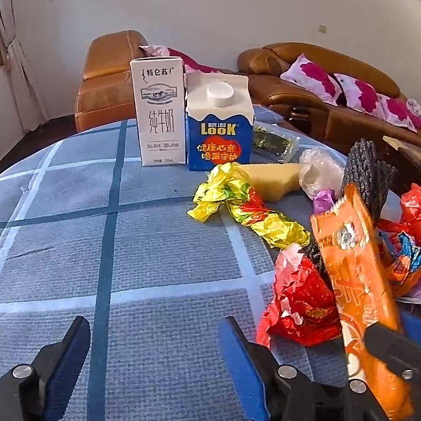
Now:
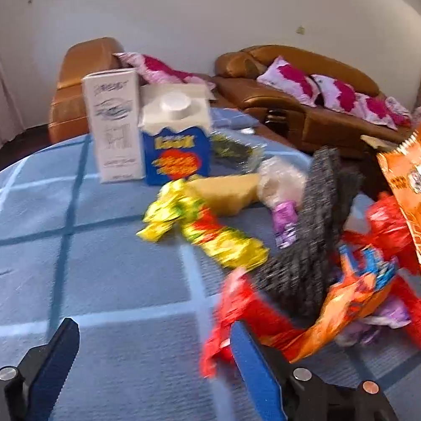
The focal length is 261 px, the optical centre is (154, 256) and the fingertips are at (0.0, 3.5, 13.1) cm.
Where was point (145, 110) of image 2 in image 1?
[189, 97]
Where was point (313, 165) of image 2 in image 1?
[352, 155]
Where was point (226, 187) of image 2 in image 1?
[270, 173]
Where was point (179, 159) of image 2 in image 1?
[221, 146]
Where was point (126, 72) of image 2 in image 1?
[172, 59]
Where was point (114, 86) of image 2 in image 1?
[160, 72]
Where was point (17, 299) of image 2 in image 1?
[61, 275]
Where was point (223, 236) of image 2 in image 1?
[270, 218]
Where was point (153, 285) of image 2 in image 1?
[203, 262]
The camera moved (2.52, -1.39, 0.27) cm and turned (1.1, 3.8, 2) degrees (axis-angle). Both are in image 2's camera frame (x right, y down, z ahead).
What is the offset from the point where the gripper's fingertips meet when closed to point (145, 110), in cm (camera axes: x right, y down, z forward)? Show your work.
Same point in image 1: (189, 97)
Lens distortion: too large to triangulate
Depth: about 23.3 cm
Right of the camera: about -0.9 cm
Down from the camera: about -14.7 cm
From the fingertips = (right, down, depth) - fingertips = (-0.9, -14.7, 23.3) - (0.0, 3.5, 13.1) = (-0.9, -18.2, 10.2) cm
If I closed now, would that point be between the fingertips? no
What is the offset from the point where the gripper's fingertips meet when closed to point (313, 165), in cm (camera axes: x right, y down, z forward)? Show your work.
Same point in image 1: (352, 155)
Lens distortion: too large to triangulate
Depth: about 15.9 cm
Right of the camera: about 11.9 cm
Down from the camera: about -6.8 cm
From the fingertips = (right, down, depth) - fingertips = (11.9, -6.8, 15.9) - (0.0, 3.5, 13.1) = (11.9, -10.3, 2.8) cm
If I closed now, would that point be between the fingertips? no
